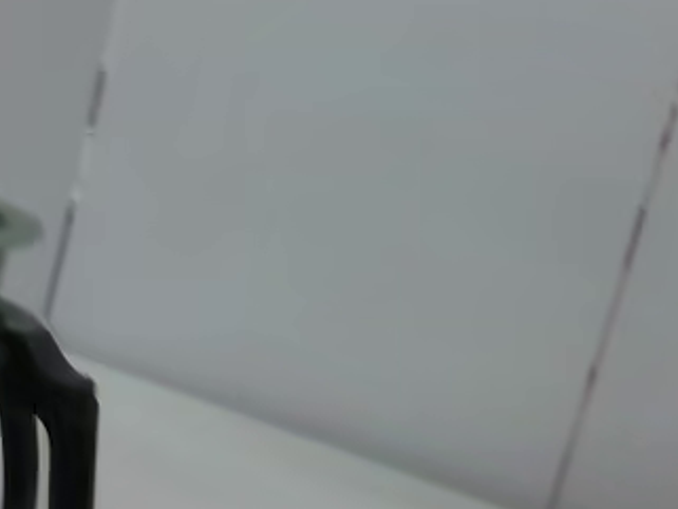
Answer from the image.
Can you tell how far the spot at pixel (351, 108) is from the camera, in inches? Around 34.1 inches.
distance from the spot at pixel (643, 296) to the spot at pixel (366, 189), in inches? Somewhere around 7.4 inches.
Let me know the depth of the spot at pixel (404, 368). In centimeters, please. 87.7 centimeters.
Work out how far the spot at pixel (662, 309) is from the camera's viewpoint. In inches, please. 33.0 inches from the camera.
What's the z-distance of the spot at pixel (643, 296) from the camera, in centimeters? Roughly 84.0 centimeters from the viewpoint.
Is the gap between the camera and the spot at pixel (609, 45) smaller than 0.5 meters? nope
